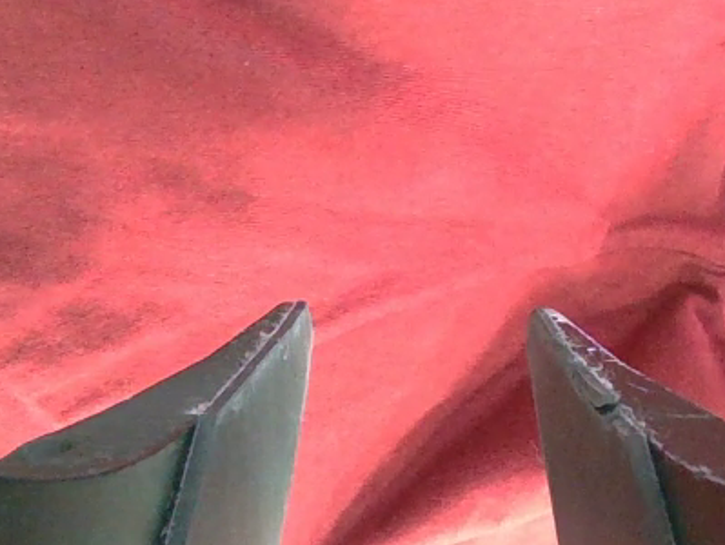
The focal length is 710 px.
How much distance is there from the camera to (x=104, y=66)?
13.6cm

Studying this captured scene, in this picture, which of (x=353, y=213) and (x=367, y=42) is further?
(x=353, y=213)

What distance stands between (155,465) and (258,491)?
43 mm

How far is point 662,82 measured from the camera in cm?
19.9

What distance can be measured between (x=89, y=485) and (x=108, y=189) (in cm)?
10.3

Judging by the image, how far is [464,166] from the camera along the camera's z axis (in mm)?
187

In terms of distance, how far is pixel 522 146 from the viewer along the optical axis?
0.192m

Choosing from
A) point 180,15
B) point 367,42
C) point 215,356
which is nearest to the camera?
point 215,356

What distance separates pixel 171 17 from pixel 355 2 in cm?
3.9

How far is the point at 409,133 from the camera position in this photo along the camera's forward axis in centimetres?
17.5

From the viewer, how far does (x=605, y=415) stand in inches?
3.50

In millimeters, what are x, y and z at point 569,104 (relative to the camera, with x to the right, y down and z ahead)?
(58, -47, 191)

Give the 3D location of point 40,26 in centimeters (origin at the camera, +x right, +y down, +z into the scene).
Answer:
(-5.7, -4.4, 12.8)

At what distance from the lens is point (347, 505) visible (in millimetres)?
249

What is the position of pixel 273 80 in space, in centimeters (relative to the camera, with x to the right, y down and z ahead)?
(-1.9, -4.1, 15.3)

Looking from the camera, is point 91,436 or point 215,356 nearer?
point 91,436

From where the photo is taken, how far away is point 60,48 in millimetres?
131

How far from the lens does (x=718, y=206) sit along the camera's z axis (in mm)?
230

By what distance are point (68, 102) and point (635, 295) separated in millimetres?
189

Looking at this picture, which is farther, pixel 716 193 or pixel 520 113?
pixel 716 193

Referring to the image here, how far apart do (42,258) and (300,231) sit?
0.057 metres

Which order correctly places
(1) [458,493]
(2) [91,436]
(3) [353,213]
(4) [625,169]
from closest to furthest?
(2) [91,436], (3) [353,213], (4) [625,169], (1) [458,493]

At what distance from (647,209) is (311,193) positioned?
0.120 meters
